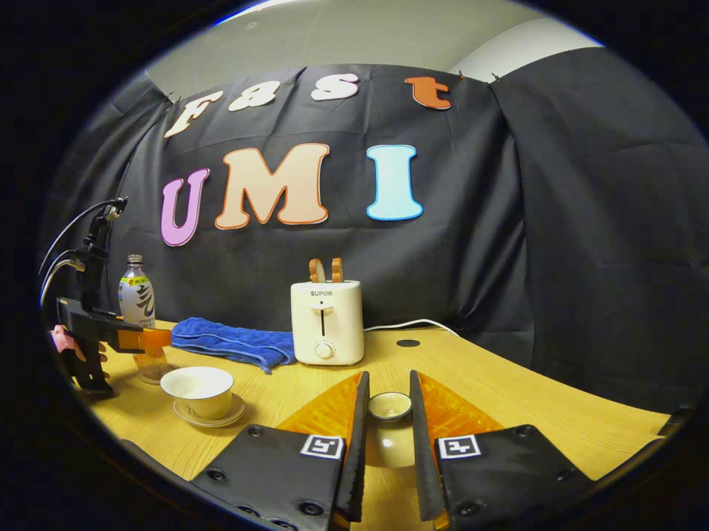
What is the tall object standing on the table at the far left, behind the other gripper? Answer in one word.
Bottle
What depth does the camera see the lid at x=390, y=407 at?
11.0 centimeters or so.
Could you tell me how far apart the tabletop at x=510, y=413 and the surface at x=549, y=122 really are?
I get 92.4 centimeters.
Using depth, how far is the lid at x=390, y=407 from the surface at x=381, y=412?
It's about 0.6 centimeters.
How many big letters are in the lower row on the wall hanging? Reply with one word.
Three
Report the depth value at the toaster at x=327, y=322.
That's 40.8 centimeters.
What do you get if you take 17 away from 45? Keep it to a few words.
It's 28
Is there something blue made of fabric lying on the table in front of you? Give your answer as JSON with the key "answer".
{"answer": "yes"}
